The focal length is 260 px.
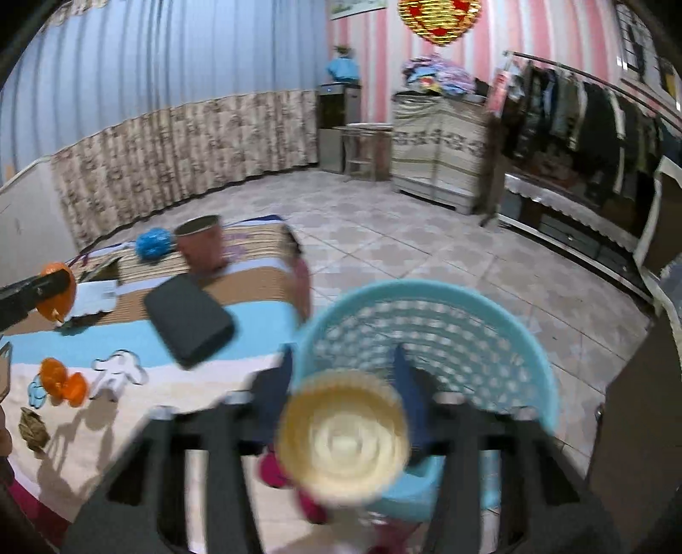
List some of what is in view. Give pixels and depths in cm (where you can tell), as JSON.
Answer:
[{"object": "pink mug", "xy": [200, 247], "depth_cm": 31.8}, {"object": "light-blue mesh basket", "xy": [431, 341]}, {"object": "cream plastic lid", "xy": [343, 432], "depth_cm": 8.3}]

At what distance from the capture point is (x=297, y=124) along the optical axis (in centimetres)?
252.1

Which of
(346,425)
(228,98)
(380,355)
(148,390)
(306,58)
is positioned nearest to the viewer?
(346,425)

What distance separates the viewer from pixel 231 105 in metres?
1.961

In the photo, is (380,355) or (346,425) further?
(380,355)

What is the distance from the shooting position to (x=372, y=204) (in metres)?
1.906

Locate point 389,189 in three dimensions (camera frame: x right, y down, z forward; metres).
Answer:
(0.423, -0.811, 2.240)

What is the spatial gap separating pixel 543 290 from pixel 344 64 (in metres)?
2.717

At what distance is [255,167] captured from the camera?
251.0 centimetres

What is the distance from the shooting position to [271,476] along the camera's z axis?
145 millimetres

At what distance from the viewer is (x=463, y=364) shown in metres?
0.312

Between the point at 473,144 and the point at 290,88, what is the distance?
1989 mm

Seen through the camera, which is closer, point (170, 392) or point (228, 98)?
point (170, 392)

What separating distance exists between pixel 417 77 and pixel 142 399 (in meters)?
2.223

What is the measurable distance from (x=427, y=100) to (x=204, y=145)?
6.513 ft

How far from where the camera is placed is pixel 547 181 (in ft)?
4.665

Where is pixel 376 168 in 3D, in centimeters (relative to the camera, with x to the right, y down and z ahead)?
(33.9, -110.8, 244.4)

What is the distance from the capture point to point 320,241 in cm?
143.4
